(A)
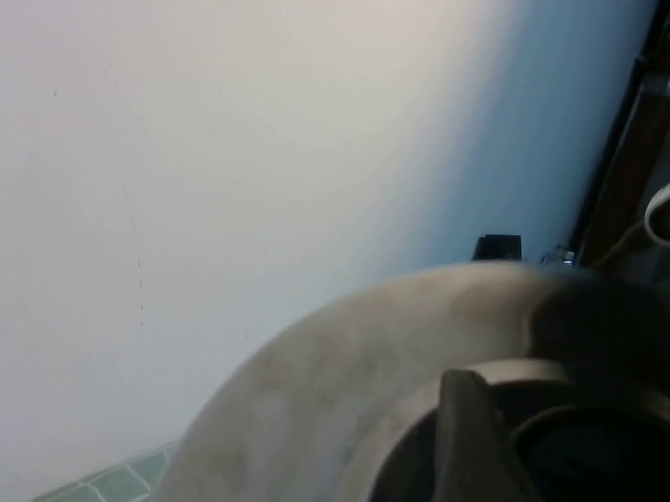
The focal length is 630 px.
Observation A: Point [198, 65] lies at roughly 48.6 centimeters from the camera.
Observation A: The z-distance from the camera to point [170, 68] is 46.6 centimeters.
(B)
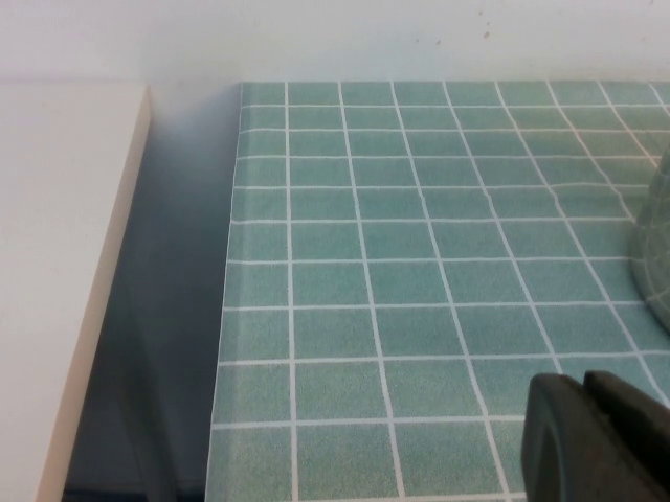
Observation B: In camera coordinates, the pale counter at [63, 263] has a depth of 41.4 centimeters.
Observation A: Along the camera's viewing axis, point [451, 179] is 98.6 centimeters out.
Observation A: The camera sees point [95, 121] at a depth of 43.1 centimeters.
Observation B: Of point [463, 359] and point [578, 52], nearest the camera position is point [463, 359].
